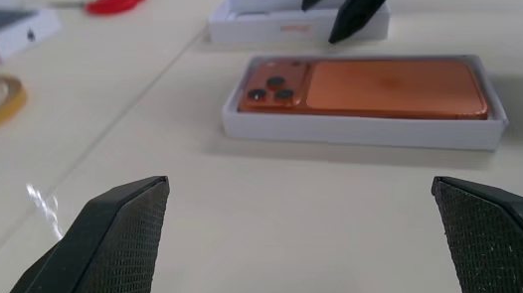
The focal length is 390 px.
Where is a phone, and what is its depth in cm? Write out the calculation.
Location: (418, 88)
Endpoints: (246, 86), (481, 89)
Size in the image = √((481 − 246)² + (89 − 86)²) = 235 px
Actual size ≈ 15.9 cm
Depth = focal length × actual size ÷ size in the image = 390 × 15.9 ÷ 235 = 26.4 cm
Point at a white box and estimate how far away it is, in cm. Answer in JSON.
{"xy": [354, 130], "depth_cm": 25.1}
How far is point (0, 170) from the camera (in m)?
0.274
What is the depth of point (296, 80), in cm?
28.5
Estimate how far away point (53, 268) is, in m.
0.061
